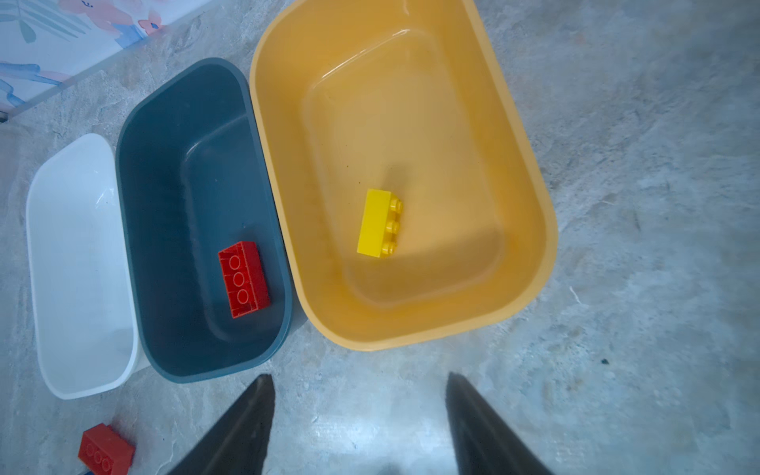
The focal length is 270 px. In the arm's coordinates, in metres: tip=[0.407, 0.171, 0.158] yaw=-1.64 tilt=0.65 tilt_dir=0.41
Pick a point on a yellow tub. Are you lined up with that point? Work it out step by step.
Yellow tub: pixel (391, 123)
Spot straight below the gripper: (398, 336)
Error right in the image ≈ -0.014 m
Error up in the image ≈ 0.159 m
Image right, in the arm's axes = (cos(yaw), sin(yaw)) = (cos(-1.64), sin(-1.64)) = (-0.069, -0.998)
Image up, in the arm's axes = (-sin(yaw), cos(yaw)) = (0.998, -0.069)
Move = error right × image right + error up × image up = -0.014 × (-0.069, -0.998) + 0.159 × (0.998, -0.069) = (0.160, 0.003) m
Goal = tip + move = (0.407, 0.171) + (0.160, 0.003) = (0.567, 0.174) m
Distance to move = √(0.160² + 0.003²) = 0.160 m
Lined up (within 0.02 m)? 0.160 ≥ 0.02, so no
